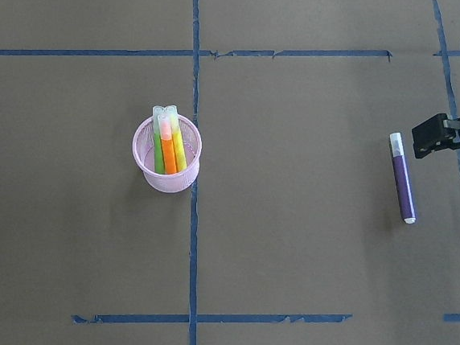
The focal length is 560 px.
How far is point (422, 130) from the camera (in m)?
0.680
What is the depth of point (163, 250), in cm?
78.8
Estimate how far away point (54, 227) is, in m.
0.797
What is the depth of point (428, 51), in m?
0.901
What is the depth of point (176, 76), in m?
0.887
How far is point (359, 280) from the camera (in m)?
0.775
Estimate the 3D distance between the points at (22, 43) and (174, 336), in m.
0.506
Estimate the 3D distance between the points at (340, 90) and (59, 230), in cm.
47.2
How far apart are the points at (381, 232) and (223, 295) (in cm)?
24.1
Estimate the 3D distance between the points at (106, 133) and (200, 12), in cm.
25.4
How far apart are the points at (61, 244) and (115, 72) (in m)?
0.275
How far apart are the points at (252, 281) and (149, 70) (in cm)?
35.6
